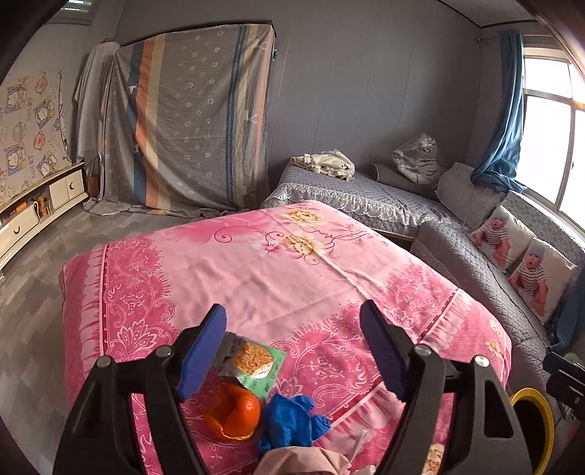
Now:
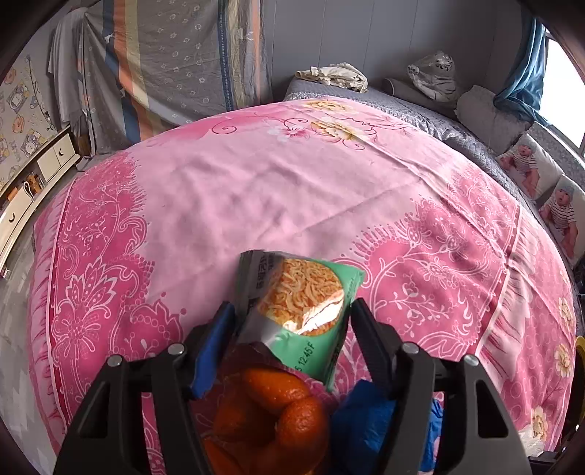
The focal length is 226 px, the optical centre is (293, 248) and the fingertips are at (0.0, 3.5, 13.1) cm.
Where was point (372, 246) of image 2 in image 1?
[303, 335]
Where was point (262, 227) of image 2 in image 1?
[242, 319]
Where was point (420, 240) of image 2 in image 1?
[339, 331]
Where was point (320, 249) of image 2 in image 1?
[272, 334]
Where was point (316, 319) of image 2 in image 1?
[259, 372]
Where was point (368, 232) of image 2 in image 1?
[302, 327]
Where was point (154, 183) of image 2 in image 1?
[175, 276]
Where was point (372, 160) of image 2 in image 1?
[320, 274]
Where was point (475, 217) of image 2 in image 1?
[396, 311]
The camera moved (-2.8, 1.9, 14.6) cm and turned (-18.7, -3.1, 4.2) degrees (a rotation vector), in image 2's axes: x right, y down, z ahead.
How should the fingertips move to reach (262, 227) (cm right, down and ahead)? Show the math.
Same point in image 1: (242, 319)
Lens distortion: too large to triangulate
Estimated depth ~ 17.3 cm
Right of the camera = (x - centre x) * depth / focal length = (262 - 293) * 17.3 / 226 = -2.4 cm
Down from the camera = (y - centre y) * depth / focal length = (227 - 248) * 17.3 / 226 = -1.6 cm
From the fingertips = (right, down, depth) - fingertips = (-2.4, -1.6, 17.3) - (0.0, 3.5, 13.1) = (-2.4, -5.1, 4.2) cm
Between the fingers? no
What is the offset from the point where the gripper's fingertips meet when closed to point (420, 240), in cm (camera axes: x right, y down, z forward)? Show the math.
Same point in image 1: (339, 331)
Lens distortion: too large to triangulate
Estimated depth ~ 18.0 cm
Right of the camera ~ 11.5 cm
Down from the camera ~ -0.7 cm
From the fingertips = (right, down, depth) - fingertips = (11.5, -0.7, 18.0) - (0.0, 3.5, 13.1) = (11.5, -4.2, 4.9) cm
Between the fingers? no
